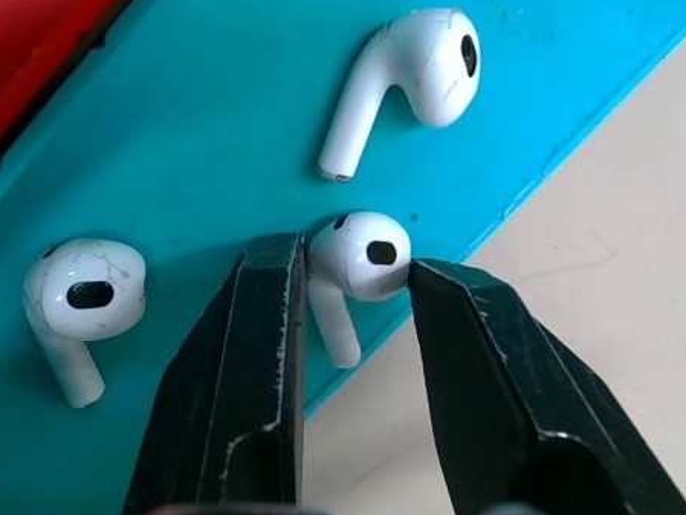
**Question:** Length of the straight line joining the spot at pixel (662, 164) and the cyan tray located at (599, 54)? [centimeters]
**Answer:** 2.9 centimeters.

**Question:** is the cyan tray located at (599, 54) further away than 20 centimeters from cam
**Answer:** No.

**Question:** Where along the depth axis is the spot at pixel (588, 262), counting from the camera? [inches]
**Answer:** 5.0 inches.

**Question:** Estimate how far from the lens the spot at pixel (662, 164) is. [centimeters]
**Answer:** 12.3 centimeters.

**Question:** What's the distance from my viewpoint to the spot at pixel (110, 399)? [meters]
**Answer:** 0.104 meters.

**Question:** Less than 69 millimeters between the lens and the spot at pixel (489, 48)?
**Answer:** No.

